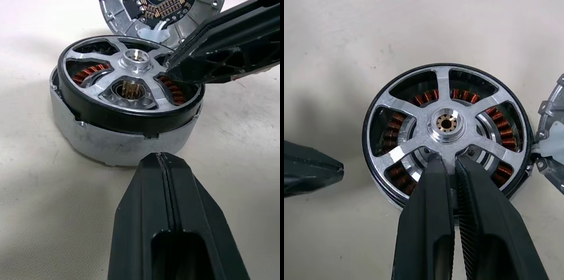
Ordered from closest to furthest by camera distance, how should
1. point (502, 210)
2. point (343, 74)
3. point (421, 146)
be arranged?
point (502, 210) → point (421, 146) → point (343, 74)

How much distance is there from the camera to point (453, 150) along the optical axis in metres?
0.10

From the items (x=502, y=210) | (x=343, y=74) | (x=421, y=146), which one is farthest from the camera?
(x=343, y=74)

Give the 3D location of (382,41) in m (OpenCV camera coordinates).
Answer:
(-0.034, -0.081, 0.189)

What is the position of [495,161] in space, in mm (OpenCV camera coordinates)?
(33, 10, 108)

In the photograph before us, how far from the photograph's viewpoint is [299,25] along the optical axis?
0.20 meters

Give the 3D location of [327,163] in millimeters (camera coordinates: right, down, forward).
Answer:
(-46, 11, 109)

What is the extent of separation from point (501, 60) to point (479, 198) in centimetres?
13.9

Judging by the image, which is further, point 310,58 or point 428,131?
point 310,58

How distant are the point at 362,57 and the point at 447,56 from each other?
2.66 inches

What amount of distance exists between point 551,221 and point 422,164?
0.265 ft

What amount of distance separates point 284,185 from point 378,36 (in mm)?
143

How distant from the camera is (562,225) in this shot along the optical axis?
12.5 cm

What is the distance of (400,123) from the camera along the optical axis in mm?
117

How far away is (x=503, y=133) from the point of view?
114 millimetres

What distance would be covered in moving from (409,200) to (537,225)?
9.0 centimetres

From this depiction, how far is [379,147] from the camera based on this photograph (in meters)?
0.11

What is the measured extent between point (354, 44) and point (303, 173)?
0.423ft

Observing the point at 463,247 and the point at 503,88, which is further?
the point at 503,88

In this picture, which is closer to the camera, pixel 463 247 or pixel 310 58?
pixel 463 247

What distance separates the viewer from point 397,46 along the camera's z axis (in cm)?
18.6

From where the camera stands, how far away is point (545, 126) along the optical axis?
0.12 m

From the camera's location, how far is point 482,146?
101mm
